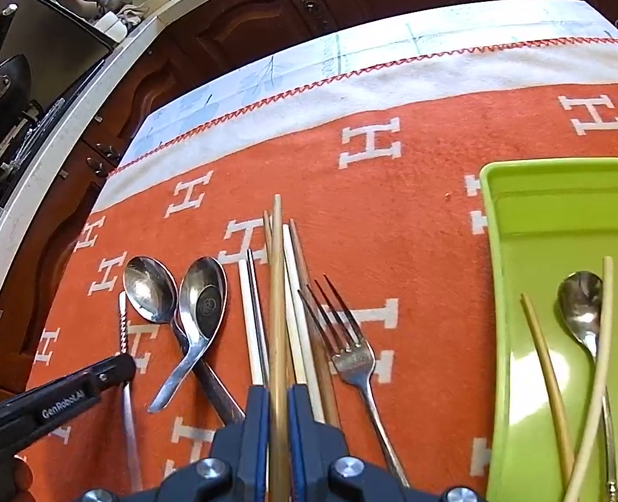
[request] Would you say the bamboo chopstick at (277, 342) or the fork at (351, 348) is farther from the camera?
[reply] the fork
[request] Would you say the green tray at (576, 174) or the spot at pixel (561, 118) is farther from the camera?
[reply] the spot at pixel (561, 118)
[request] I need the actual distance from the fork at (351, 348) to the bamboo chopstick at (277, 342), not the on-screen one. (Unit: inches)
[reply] about 2.5 inches
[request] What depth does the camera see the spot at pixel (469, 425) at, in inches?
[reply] about 5.4 inches
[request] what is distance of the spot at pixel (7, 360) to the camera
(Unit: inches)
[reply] about 13.8 inches
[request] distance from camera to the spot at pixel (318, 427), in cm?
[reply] about 9.2 centimeters
